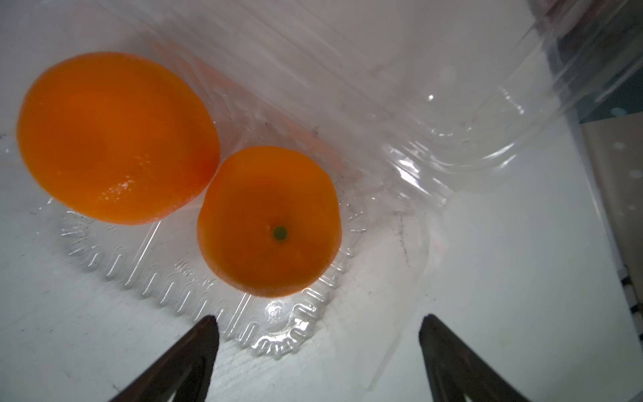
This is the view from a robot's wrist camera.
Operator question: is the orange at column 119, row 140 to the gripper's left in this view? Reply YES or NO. YES.
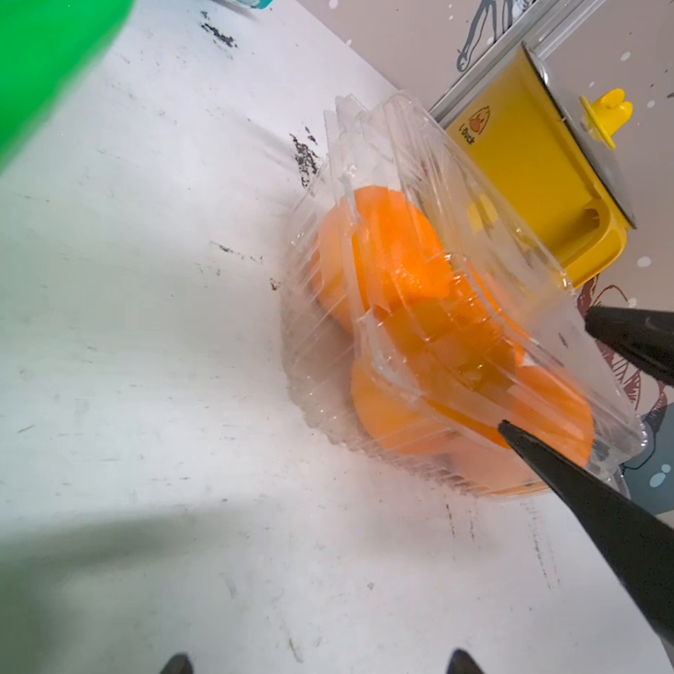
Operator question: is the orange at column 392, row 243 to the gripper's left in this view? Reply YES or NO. NO.
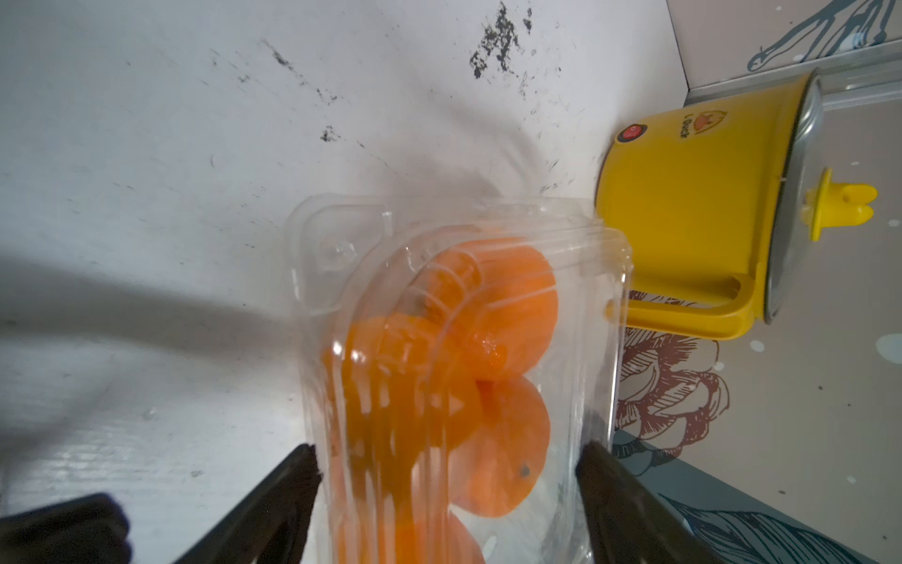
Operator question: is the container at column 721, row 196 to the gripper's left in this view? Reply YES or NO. NO.
